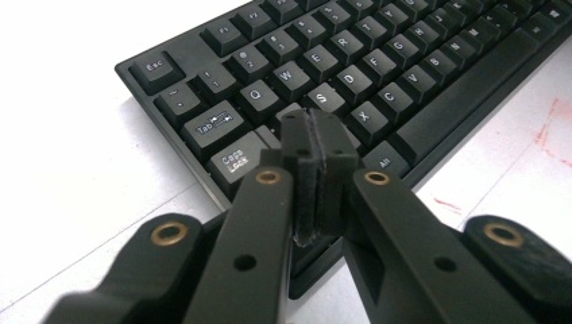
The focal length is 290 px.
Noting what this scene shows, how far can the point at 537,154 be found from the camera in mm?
157

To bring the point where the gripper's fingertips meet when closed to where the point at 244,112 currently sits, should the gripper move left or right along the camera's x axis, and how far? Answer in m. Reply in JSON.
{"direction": "left", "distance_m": 0.023}

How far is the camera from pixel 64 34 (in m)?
0.156

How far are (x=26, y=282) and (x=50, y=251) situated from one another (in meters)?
0.012

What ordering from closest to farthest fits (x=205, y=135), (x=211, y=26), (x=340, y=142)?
1. (x=340, y=142)
2. (x=205, y=135)
3. (x=211, y=26)

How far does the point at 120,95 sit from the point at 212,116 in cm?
5.8

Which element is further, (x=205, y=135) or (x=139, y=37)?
(x=139, y=37)

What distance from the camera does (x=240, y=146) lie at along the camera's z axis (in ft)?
0.390

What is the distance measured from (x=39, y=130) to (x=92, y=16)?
0.246 feet

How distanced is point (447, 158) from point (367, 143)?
0.051 meters

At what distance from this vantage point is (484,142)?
0.157 m

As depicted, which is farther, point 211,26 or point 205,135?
point 211,26

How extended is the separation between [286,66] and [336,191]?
0.080 metres

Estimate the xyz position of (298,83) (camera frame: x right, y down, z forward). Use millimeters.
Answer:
(6, -36, 134)

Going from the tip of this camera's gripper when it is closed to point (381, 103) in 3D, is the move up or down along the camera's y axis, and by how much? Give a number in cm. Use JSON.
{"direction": "up", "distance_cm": 2.3}

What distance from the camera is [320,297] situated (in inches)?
4.53

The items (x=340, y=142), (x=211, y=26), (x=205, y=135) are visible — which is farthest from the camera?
(x=211, y=26)

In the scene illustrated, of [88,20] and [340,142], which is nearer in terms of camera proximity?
[340,142]

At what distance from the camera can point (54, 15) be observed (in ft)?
0.529

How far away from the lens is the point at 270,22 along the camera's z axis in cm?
15.0

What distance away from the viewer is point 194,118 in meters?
0.121

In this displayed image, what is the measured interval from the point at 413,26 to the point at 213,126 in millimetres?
123

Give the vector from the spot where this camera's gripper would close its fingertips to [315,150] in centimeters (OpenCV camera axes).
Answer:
(0.3, 0.2, -3.0)

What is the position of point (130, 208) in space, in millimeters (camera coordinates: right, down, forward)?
(-65, 20, 122)

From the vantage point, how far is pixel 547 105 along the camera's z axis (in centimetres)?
17.3

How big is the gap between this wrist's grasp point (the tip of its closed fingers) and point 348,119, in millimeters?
37

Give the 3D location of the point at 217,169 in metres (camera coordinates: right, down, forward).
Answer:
(-0.027, 0.003, 0.114)
